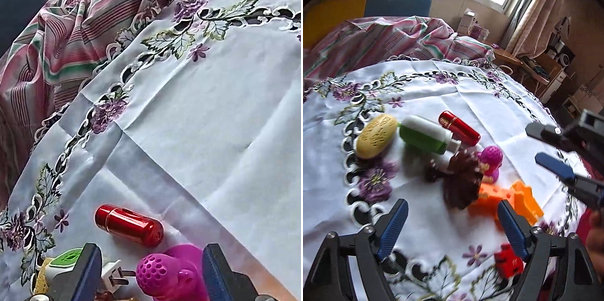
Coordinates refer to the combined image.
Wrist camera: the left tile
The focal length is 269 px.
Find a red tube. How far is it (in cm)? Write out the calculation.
Position in the image: (129, 224)
Edges: (124, 237), (134, 212)
Span in pixels = √((134 - 124)² + (237 - 212)²) = 27 px
Physical span ≈ 2.3 cm
Distance = focal length × physical span / span in pixels = 269 × 2.3 / 27 = 22.9 cm
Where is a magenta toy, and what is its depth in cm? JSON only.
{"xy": [172, 281], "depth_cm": 16.5}
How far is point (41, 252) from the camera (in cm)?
31.7
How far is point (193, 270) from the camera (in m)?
0.181
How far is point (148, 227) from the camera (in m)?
0.211
